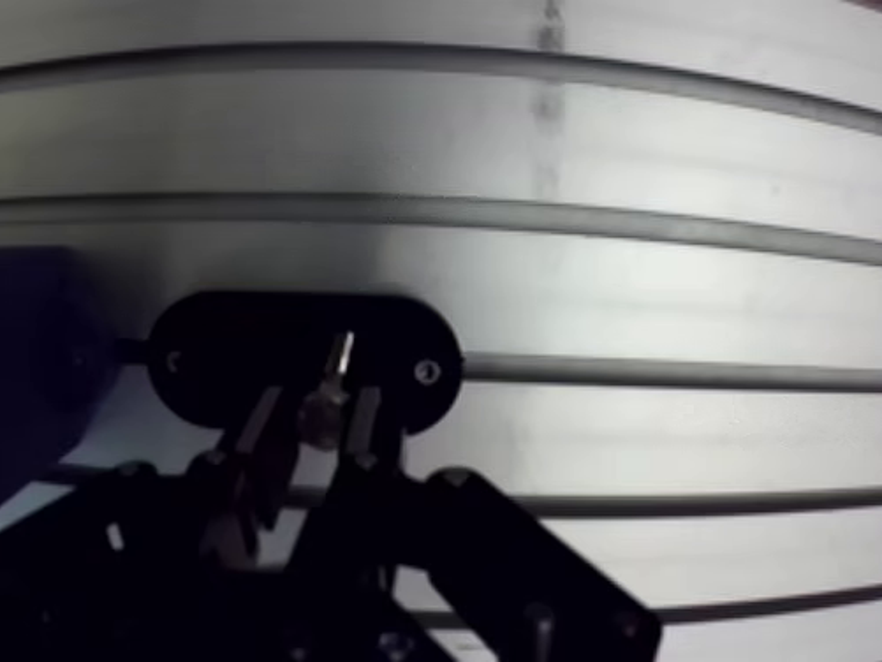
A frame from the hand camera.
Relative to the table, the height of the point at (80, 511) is 110 mm.
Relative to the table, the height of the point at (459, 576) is 105 mm.
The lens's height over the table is 216 mm.
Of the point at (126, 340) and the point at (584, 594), the point at (584, 594) is higher.
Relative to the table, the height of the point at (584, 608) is 131 mm.
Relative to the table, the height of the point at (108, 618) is 141 mm.
